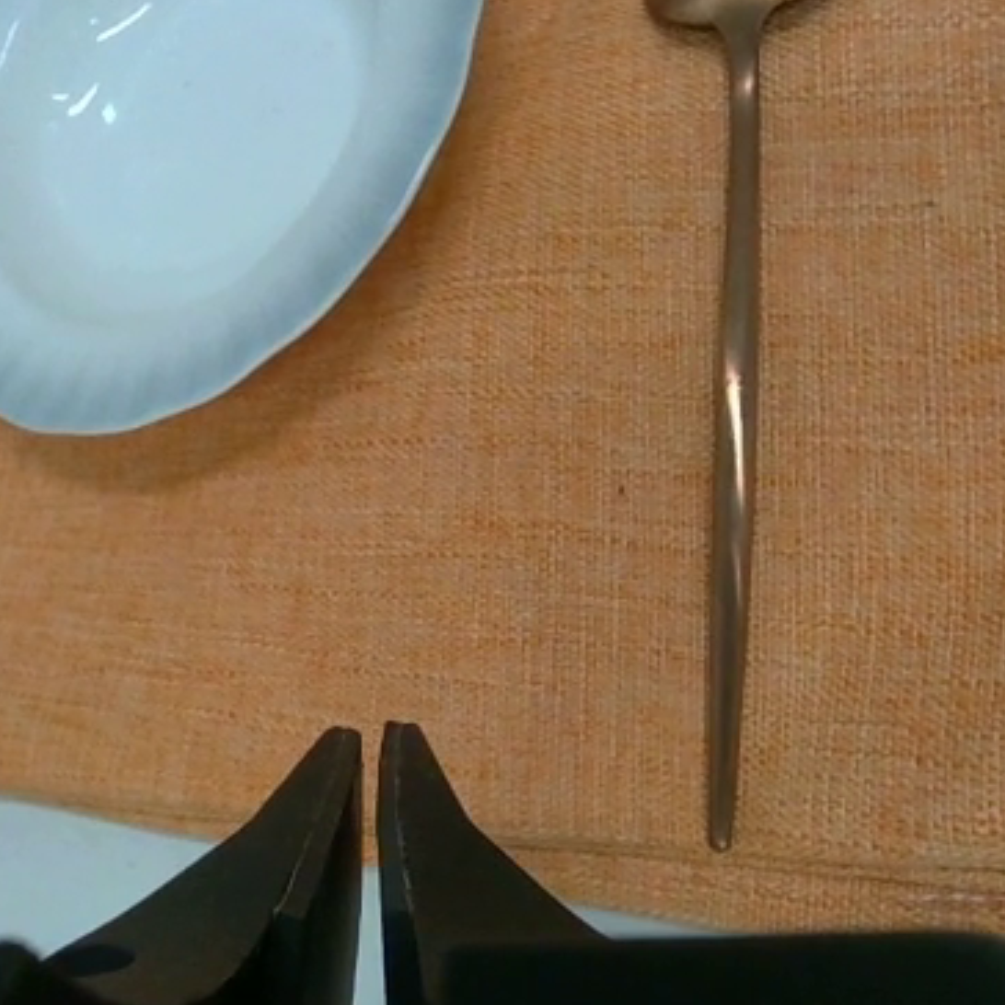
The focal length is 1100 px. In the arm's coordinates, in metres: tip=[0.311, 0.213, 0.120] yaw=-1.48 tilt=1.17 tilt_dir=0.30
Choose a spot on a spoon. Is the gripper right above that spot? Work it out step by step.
Spoon: pixel (738, 437)
Where the gripper would land: (565, 793)
Offset right in the image ≈ 0.039 m
Offset up in the image ≈ 0.068 m
Image right, in the arm's axes = (cos(yaw), sin(yaw)) = (cos(-1.48), sin(-1.48)) = (0.091, -0.996)
Image up, in the arm's axes = (-sin(yaw), cos(yaw)) = (0.996, 0.091)
Move = offset right · image right + offset up · image up = 0.039 · (0.091, -0.996) + 0.068 · (0.996, 0.091) = (0.071, -0.033) m
Goal = tip + move = (0.311, 0.213) + (0.071, -0.033) = (0.382, 0.180) m
Length of the move = √(0.071² + (-0.033)²) = 0.078 m
Lined up (within 0.02 m)? 0.078 ≥ 0.02, so no
